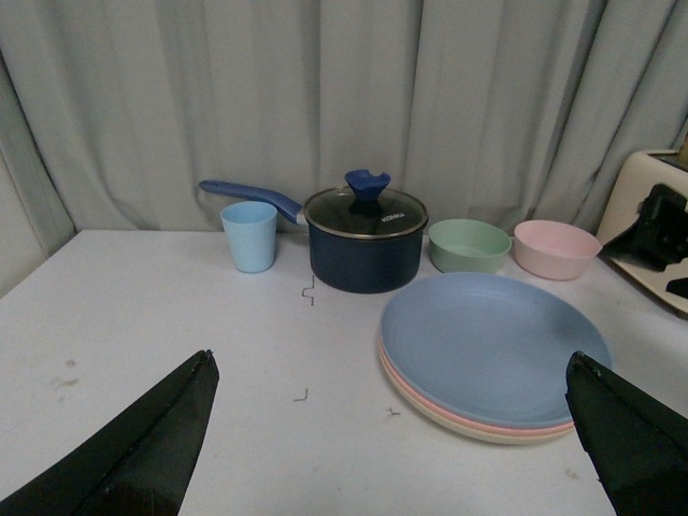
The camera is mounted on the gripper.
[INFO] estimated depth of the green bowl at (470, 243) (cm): 67
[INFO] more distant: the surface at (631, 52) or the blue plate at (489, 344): surface at (631, 52)
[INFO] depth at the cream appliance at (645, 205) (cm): 38
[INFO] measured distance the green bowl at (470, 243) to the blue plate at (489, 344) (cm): 24
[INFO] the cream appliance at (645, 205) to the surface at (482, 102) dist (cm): 27
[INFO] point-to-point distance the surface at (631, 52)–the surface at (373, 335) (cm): 50
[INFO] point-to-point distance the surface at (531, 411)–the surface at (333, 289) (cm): 28
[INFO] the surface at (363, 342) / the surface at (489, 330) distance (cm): 14
